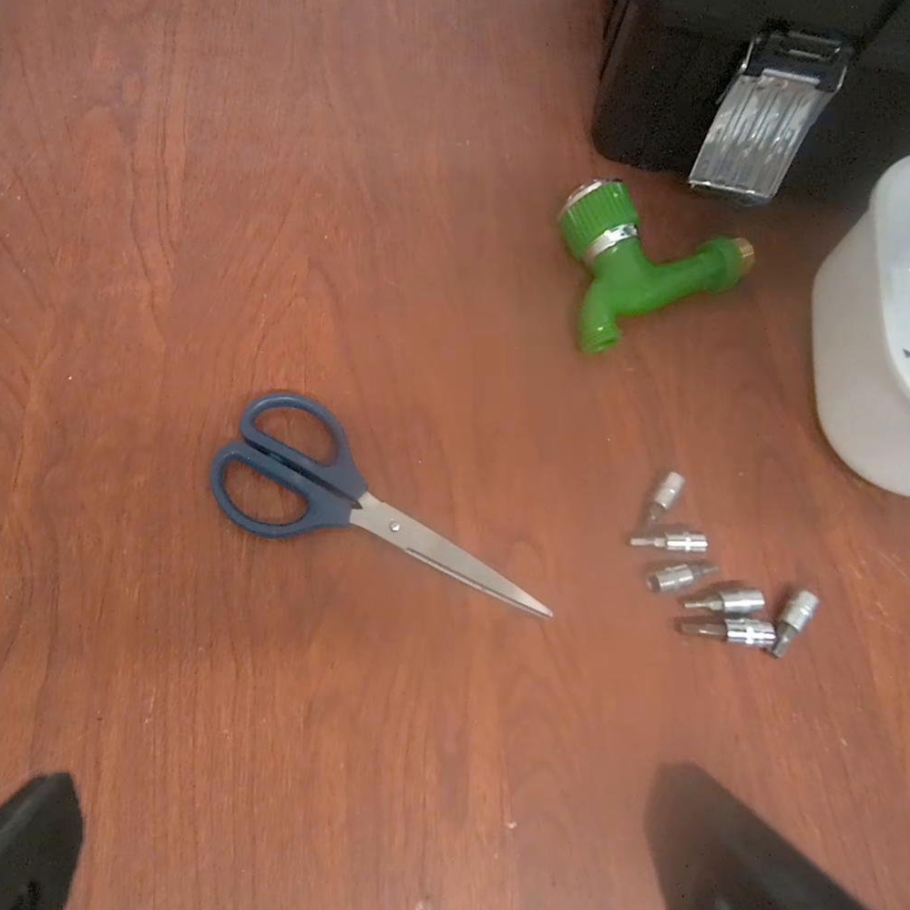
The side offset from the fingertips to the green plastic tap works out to 14 cm to the right.
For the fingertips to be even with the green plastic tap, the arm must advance 26 cm.
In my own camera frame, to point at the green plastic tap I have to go up.
